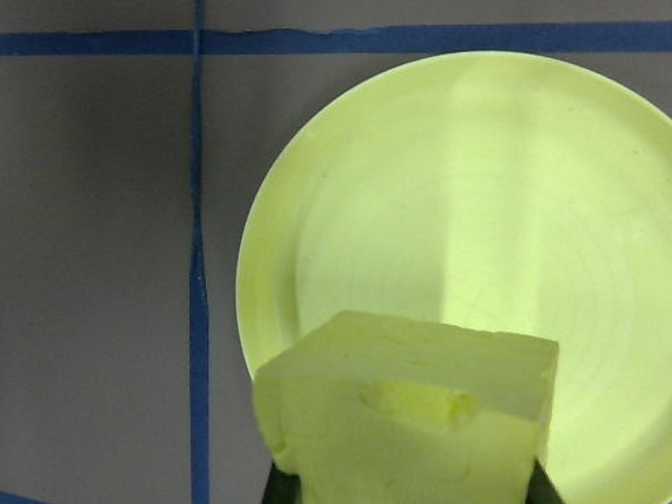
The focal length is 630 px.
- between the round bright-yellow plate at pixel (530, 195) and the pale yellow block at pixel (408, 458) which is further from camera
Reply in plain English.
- It's the round bright-yellow plate.
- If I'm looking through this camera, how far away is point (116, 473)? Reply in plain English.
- Around 322 mm.
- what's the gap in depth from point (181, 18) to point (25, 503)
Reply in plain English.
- About 81 mm further away.
